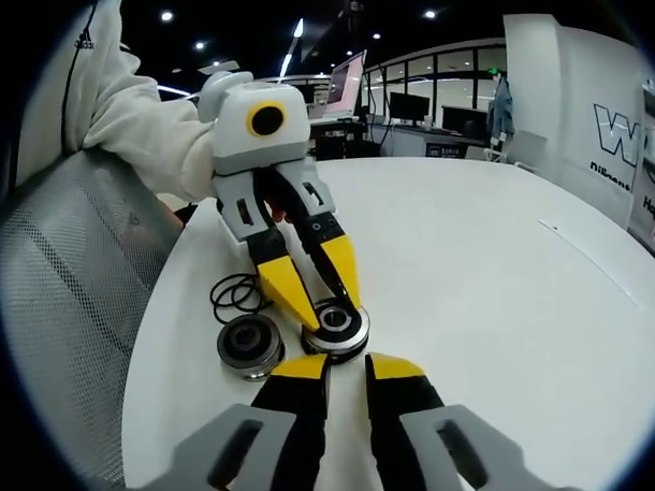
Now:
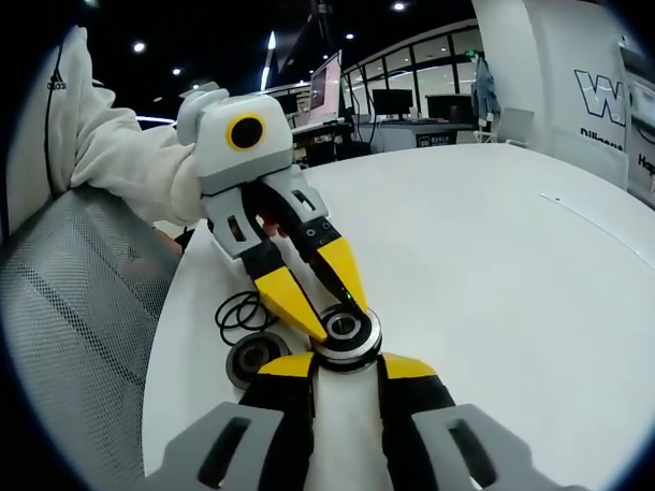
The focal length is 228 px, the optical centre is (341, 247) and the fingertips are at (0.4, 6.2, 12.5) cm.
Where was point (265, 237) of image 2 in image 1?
[272, 225]
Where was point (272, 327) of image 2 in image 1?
[265, 310]
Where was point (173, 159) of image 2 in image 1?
[189, 134]
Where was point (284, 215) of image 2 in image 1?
[292, 206]
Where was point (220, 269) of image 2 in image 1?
[221, 248]
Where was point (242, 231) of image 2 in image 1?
[250, 215]
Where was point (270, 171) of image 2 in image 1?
[284, 160]
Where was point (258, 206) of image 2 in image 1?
[267, 193]
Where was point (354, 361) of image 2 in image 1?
[341, 352]
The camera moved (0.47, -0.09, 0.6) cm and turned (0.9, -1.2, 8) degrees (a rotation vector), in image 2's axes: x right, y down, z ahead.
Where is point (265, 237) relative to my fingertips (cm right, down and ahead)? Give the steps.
Match in image 1: (272, 225)
Lens distortion: small
With the camera's turn undone = (272, 225) rotated by (-0.9, 1.2, -8) degrees = (275, 238)
Shift in x = 275 − 265 = 10 px
Pixels from centre = 275 − 341 = -66 px
Depth = (focal length × move right − pixels from centre × move ahead) / shift = (228 × 0.47 − (-66) × 0.6) / 10 = (107.16 − (-39.6)) / 10 = 146.76 / 10 = 14.7 cm
Right of the camera ≈ -5.1 cm
Down from the camera ≈ -0.6 cm
Offset = (right, down, depth) − fingertips = (-5.1, -0.6, 14.7) − (0.4, 6.2, 12.5) = (-5.5, -6.8, 2.2) cm
Between the fingers? no
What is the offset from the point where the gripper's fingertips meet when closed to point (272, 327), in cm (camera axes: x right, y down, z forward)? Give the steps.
Match in image 1: (265, 310)
Lens distortion: small
With the camera's turn undone = (265, 310) rotated by (-0.9, 1.2, -8) degrees = (280, 323)
Shift in x = 280 − 272 = 8 px, too small to triangulate
Estimated depth ≈ 15.4 cm
Right of the camera ≈ -5.1 cm
Down from the camera ≈ 5.8 cm
Offset = (right, down, depth) − fingertips = (-5.1, 5.8, 15.4) − (0.4, 6.2, 12.5) = (-5.5, -0.4, 2.9) cm
Between the fingers? no
